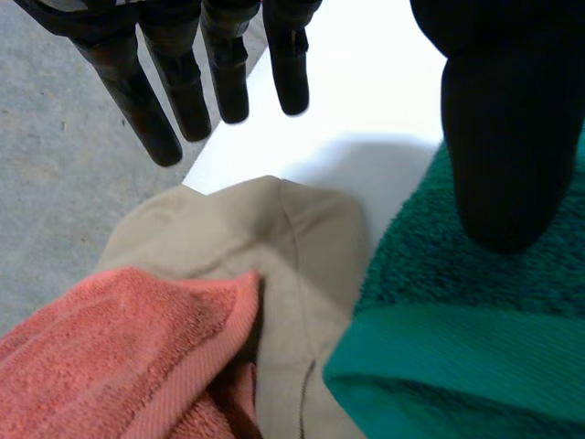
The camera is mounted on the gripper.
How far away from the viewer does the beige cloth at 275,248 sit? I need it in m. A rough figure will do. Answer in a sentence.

The estimated depth of the beige cloth at 275,248 from the camera is 0.19 m.

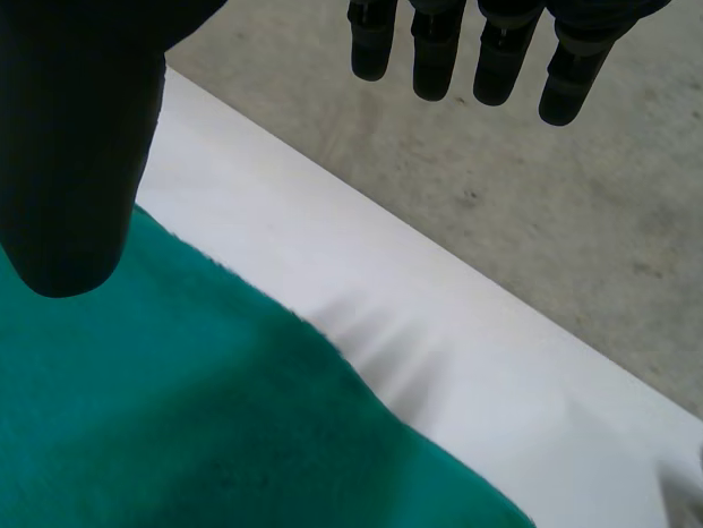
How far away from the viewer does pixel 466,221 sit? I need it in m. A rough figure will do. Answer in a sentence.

The estimated depth of pixel 466,221 from the camera is 0.56 m.

